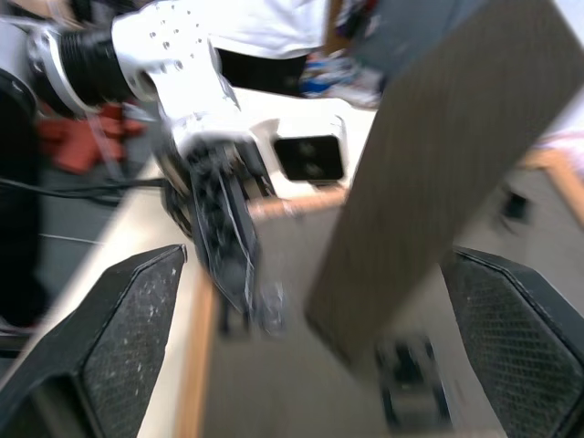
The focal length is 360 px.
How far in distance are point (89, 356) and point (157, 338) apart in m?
0.03

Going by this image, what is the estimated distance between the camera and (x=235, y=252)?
0.566 ft

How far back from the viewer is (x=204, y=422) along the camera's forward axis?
17.4 cm

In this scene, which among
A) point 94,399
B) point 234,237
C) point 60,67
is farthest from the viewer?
point 60,67

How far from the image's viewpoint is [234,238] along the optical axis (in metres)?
0.17

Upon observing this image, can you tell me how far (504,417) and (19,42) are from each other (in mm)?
339

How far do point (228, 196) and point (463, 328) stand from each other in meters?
0.13

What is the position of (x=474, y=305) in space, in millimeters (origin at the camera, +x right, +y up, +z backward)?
(45, -21, -85)

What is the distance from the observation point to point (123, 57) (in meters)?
0.25

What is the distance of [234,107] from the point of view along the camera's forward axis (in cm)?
25.0

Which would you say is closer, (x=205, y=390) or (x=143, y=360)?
(x=143, y=360)

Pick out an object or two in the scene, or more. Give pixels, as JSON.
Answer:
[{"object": "stand", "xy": [446, 164]}]

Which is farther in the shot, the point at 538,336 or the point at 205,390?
the point at 205,390

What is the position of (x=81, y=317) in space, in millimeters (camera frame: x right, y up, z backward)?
(-37, -18, -64)

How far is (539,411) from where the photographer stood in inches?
2.50

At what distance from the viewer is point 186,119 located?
0.699 feet

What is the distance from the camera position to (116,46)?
253 mm
